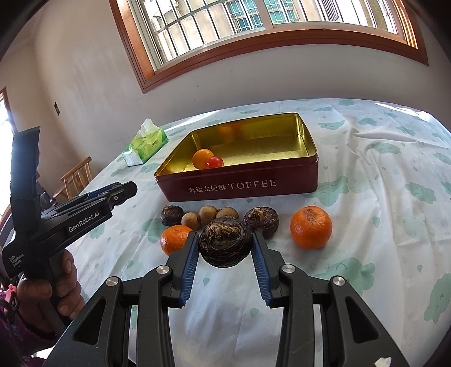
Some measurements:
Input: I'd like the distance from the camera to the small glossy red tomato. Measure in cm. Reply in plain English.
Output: The small glossy red tomato appears at a camera distance of 28.3cm.
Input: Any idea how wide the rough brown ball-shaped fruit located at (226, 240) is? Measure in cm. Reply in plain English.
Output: The real width of the rough brown ball-shaped fruit located at (226, 240) is roughly 3.3cm.
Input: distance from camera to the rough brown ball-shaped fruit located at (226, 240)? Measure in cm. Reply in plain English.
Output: The z-distance from the camera to the rough brown ball-shaped fruit located at (226, 240) is 10.7cm.
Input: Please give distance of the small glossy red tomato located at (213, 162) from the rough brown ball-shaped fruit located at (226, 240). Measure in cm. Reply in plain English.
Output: The estimated distance from the rough brown ball-shaped fruit located at (226, 240) to the small glossy red tomato located at (213, 162) is 19.4cm.
